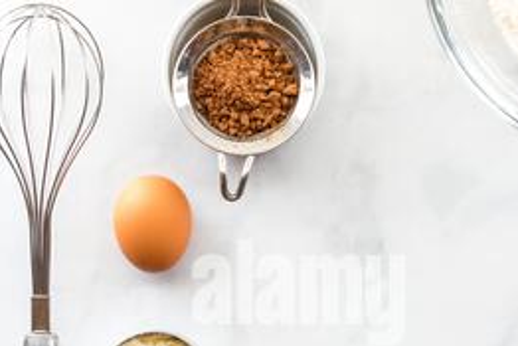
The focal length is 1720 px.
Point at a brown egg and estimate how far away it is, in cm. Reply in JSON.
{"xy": [153, 224], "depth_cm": 100.5}
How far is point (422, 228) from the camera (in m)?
1.05
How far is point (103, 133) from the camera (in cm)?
104.6
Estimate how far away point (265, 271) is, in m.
1.05
